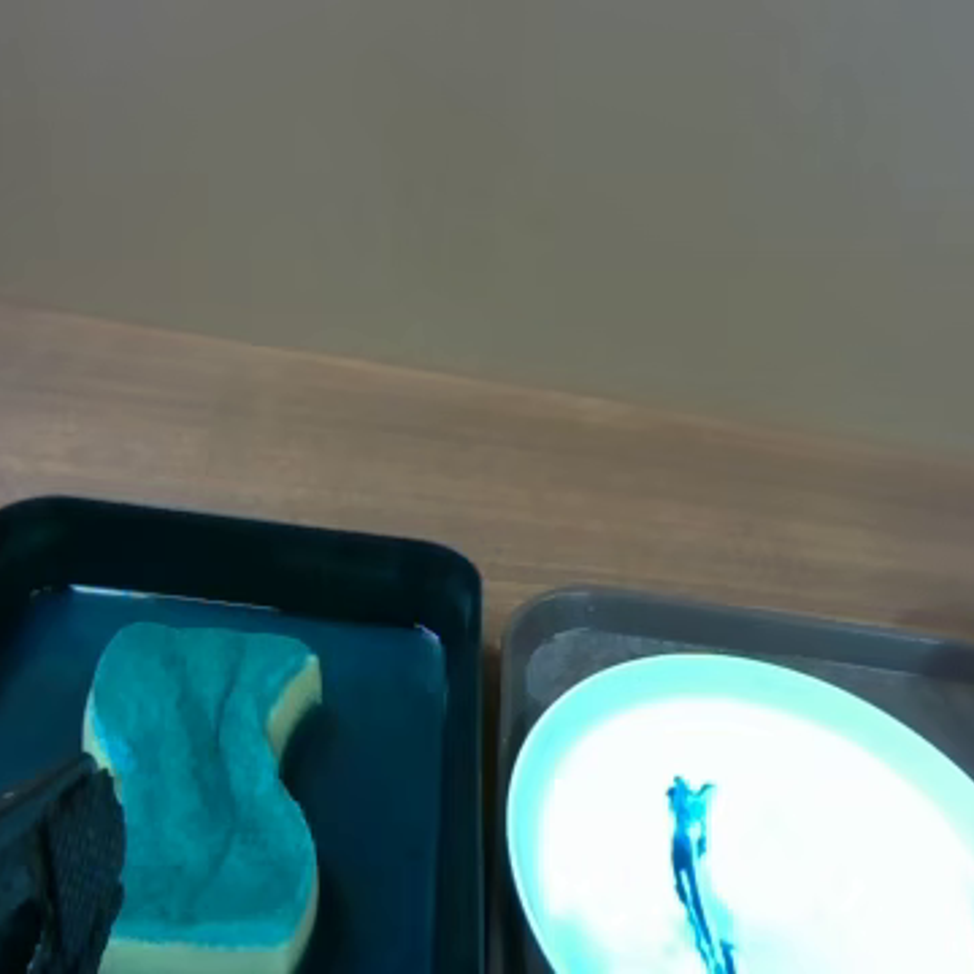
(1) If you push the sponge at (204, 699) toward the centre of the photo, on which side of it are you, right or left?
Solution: left
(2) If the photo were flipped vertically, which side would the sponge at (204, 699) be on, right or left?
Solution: left
